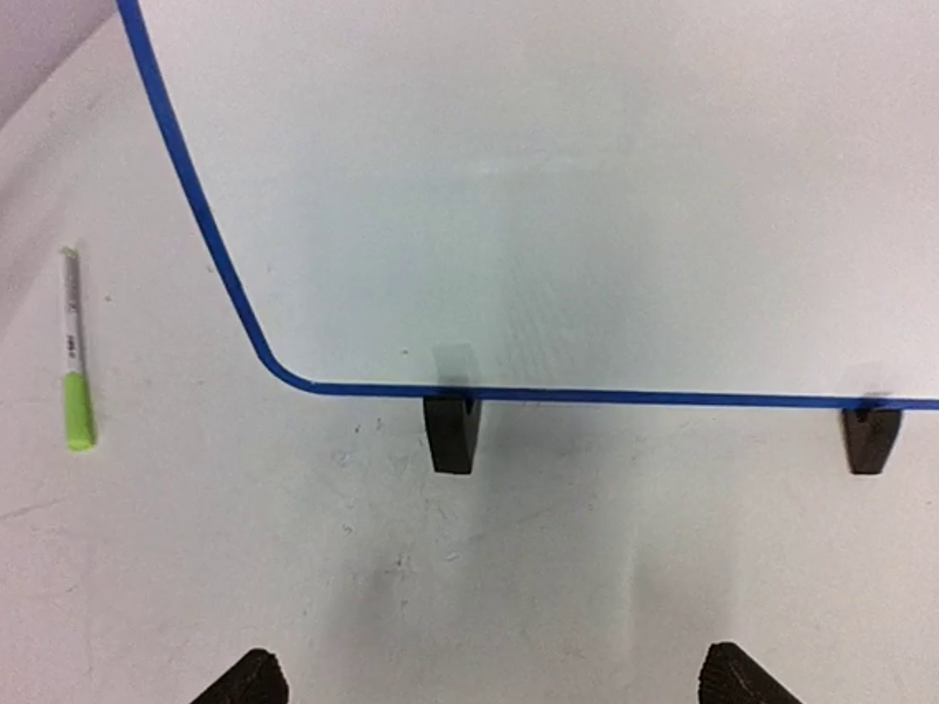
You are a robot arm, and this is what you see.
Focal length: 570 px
Would the NumPy slice img[:, :img.shape[1] // 2] include the marker at (x=78, y=395)? Return JSON. Answer: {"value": "yes"}
Relative to the marker at (x=78, y=395), is steering to the left a move away from or toward it? Return JSON. Answer: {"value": "toward"}
Which way should the blue-rimmed rectangular whiteboard at (x=754, y=200) slide to get closer to the centre of the photo, left or right? Return JSON. Answer: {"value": "left"}
